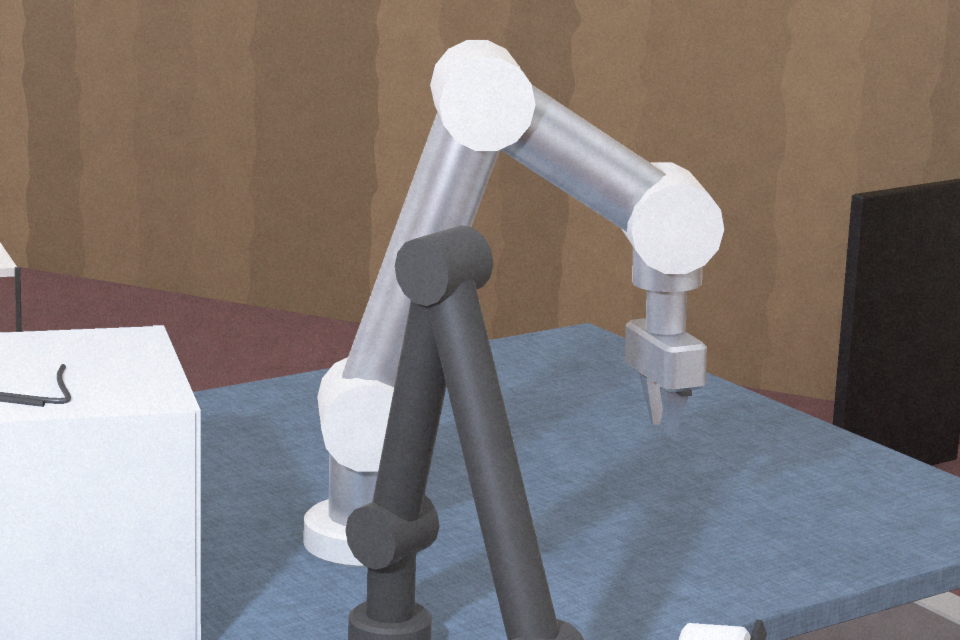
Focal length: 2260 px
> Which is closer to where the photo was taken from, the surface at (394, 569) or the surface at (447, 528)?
the surface at (394, 569)
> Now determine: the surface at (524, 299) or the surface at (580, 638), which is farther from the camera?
the surface at (524, 299)
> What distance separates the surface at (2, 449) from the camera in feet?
around 6.6 feet
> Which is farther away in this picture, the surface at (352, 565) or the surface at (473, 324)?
the surface at (352, 565)
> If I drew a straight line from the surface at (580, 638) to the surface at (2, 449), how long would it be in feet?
around 1.8 feet
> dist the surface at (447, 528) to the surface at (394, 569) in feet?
around 1.1 feet
